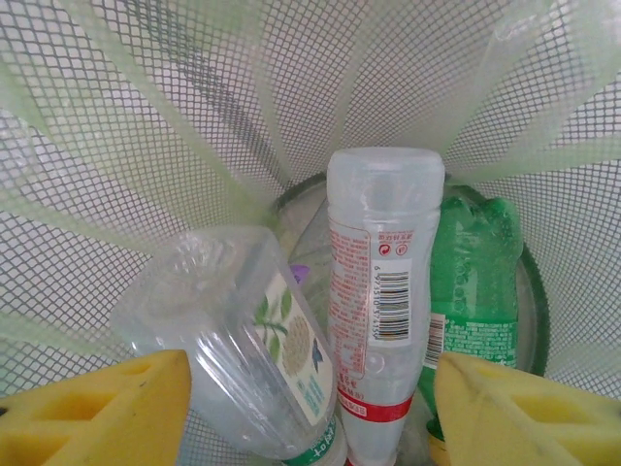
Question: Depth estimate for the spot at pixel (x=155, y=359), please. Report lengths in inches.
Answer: That's 3.3 in.

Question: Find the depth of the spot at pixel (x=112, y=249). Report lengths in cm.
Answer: Around 15.9 cm.

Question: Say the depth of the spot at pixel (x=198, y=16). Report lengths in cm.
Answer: 12.1 cm.

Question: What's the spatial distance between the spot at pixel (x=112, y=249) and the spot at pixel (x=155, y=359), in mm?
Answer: Best guess: 92 mm.

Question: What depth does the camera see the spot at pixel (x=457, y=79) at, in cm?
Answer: I'd say 14.2 cm.

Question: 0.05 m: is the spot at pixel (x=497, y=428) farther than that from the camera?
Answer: yes

